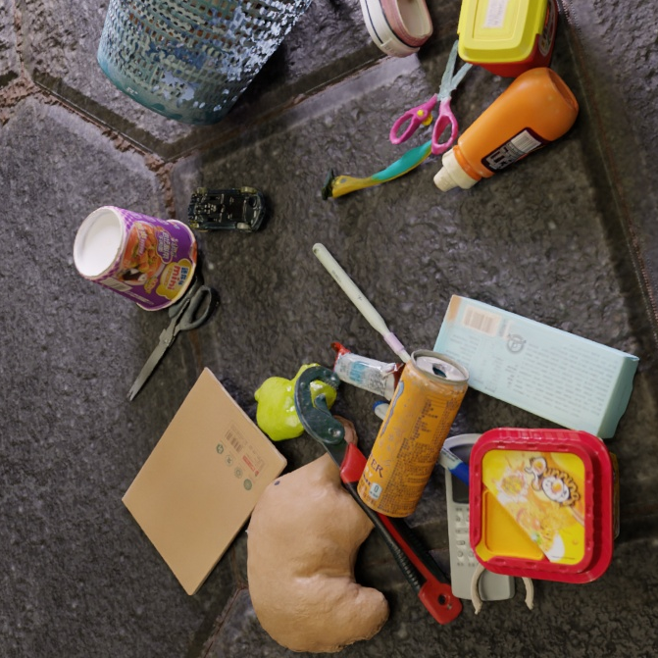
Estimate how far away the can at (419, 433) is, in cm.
80.5
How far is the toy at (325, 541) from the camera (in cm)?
88.2
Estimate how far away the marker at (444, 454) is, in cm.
84.5
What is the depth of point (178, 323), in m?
1.037
